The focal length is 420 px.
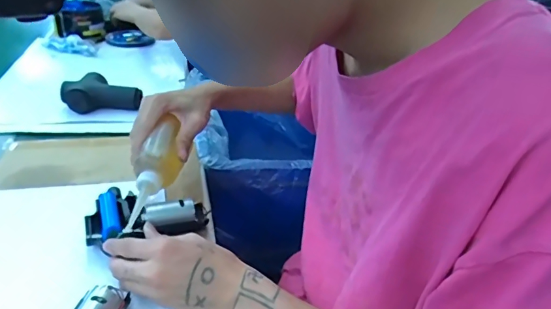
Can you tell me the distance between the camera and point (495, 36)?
10.26 inches

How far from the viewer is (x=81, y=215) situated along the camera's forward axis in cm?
56.3

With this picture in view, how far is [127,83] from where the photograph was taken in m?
1.052

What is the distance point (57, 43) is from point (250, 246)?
2.490ft

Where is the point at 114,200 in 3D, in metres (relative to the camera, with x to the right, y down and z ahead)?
(-0.197, 0.056, 0.519)

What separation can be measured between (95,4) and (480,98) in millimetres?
1235

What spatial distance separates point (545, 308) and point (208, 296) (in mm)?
279

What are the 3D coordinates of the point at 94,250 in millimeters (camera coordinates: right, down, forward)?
(-210, 111, 490)

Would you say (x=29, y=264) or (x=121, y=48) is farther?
(x=121, y=48)

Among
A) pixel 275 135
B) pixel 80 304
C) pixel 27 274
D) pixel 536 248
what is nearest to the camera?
pixel 536 248

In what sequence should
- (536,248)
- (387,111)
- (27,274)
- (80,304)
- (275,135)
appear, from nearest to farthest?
(536,248), (387,111), (80,304), (27,274), (275,135)

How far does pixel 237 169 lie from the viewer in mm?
665

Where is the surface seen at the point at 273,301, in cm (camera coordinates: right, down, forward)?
(-0.2, 14.0, 40.3)

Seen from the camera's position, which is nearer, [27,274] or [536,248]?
[536,248]

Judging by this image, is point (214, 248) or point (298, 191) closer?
point (214, 248)

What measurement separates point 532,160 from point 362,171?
199mm

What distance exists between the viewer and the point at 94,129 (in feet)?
2.486

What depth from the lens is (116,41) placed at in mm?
1137

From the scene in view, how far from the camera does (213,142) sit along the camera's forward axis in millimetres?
740

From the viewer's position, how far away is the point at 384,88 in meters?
0.334

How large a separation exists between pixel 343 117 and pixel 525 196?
0.822 ft

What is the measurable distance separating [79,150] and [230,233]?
0.282 meters

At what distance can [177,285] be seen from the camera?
1.316 feet
